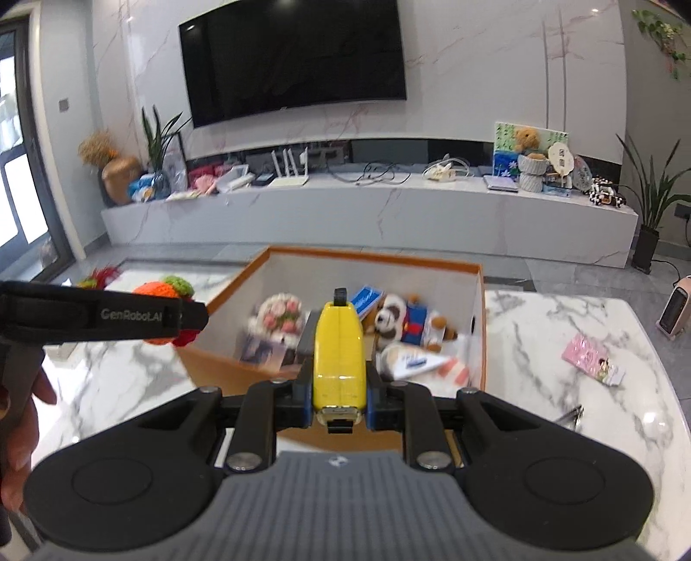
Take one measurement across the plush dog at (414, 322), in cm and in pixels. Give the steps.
True size ≈ 8.9 cm
Edge pixels: (374, 321), (447, 324)
Size in pixels = sqrt((447 - 374)^2 + (324 - 321)^2) = 73 px
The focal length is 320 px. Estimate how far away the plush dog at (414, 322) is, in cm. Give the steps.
Depth = focal length * true size / size in pixels = 320 * 8.9 / 73 = 39.0 cm
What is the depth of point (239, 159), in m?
1.757
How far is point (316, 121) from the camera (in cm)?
149.8
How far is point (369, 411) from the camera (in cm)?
9.4
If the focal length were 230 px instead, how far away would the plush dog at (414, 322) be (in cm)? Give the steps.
Depth = focal length * true size / size in pixels = 230 * 8.9 / 73 = 28.0 cm
